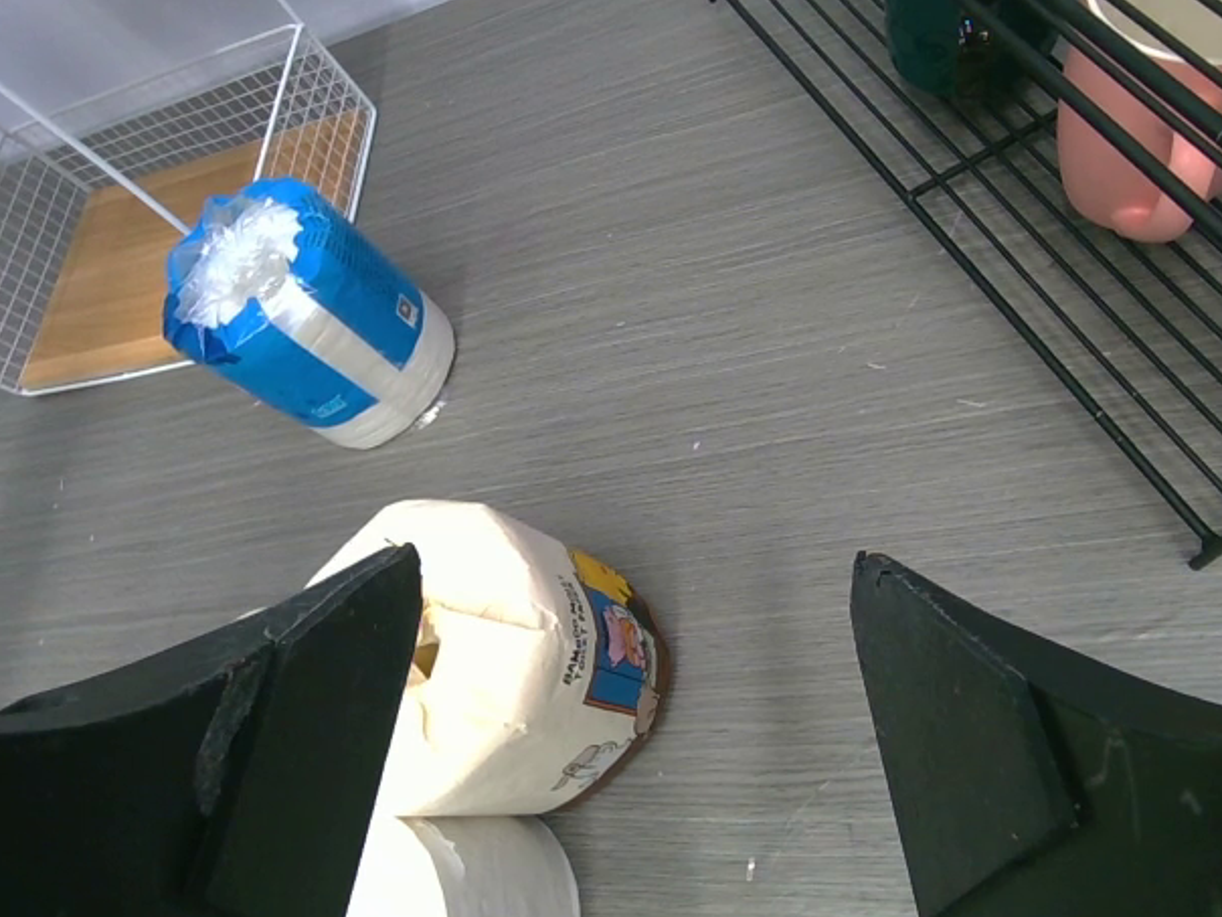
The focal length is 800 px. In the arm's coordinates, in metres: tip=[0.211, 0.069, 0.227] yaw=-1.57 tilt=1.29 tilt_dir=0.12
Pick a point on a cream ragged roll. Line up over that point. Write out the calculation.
Cream ragged roll: pixel (541, 671)
Going straight down, the gripper lands at: (825, 705)
Gap right in the picture ≈ -0.076 m
Gap up in the picture ≈ 0.001 m
Picture right, in the arm's axes = (cos(yaw), sin(yaw)) = (cos(-1.57), sin(-1.57)) = (0.001, -1.000)
Picture up, in the arm's axes = (-sin(yaw), cos(yaw)) = (1.000, 0.001)
Move = gap right × picture right + gap up × picture up = -0.076 × (0.001, -1.000) + 0.001 × (1.000, 0.001) = (0.001, 0.076) m
Target = tip + move = (0.211, 0.069) + (0.001, 0.076) = (0.212, 0.145) m
Length of the move = √(0.001² + 0.076²) = 0.076 m
Lined up before moving (within 0.02 m)? 0.076 ≥ 0.02, so no
